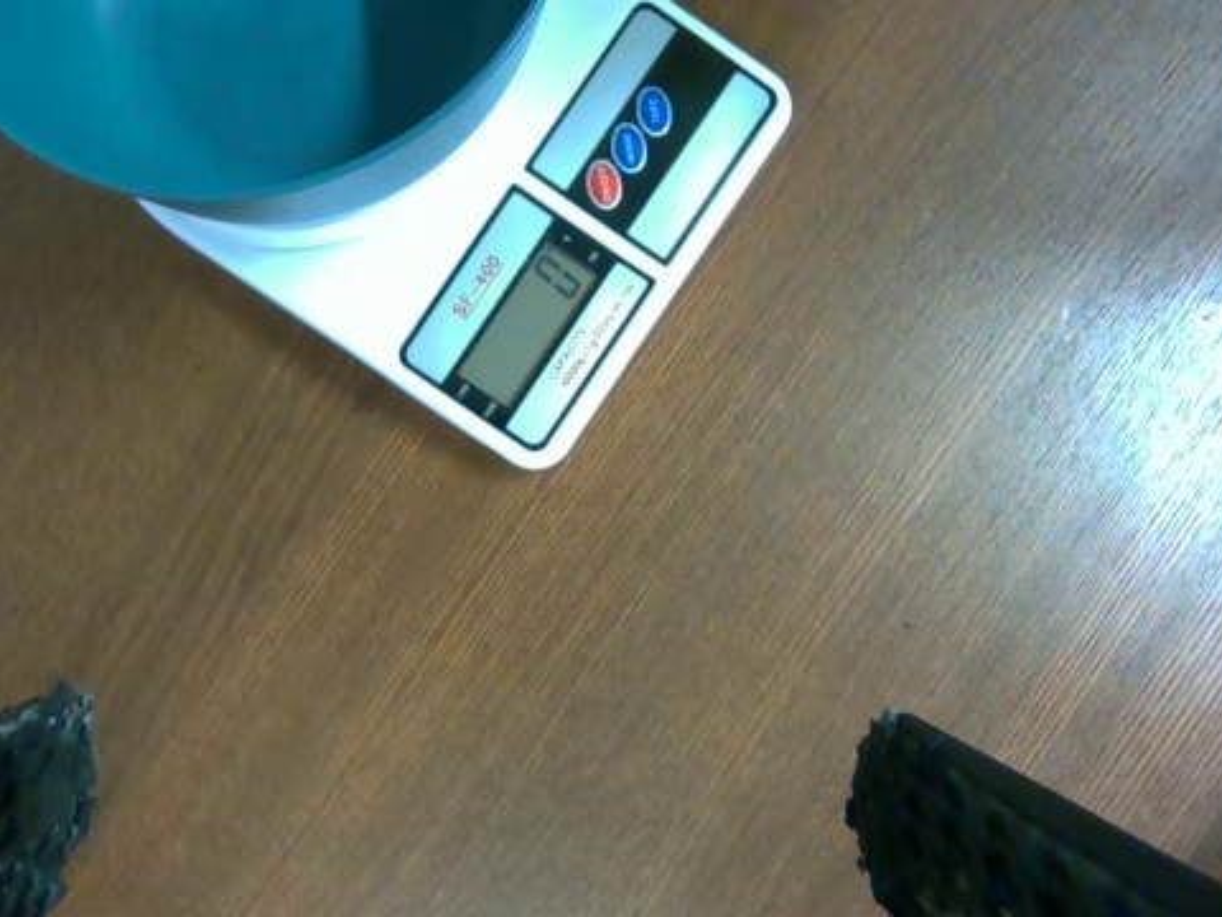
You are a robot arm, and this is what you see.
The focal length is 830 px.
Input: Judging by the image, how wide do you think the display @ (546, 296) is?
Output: 2.0 cm
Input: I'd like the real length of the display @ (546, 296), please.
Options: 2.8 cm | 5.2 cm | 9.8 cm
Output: 5.2 cm
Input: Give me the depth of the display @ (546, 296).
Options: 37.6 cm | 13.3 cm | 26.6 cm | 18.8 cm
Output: 26.6 cm
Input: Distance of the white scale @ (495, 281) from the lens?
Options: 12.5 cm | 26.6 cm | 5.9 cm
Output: 26.6 cm
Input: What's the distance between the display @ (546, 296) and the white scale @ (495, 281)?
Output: 1.7 cm
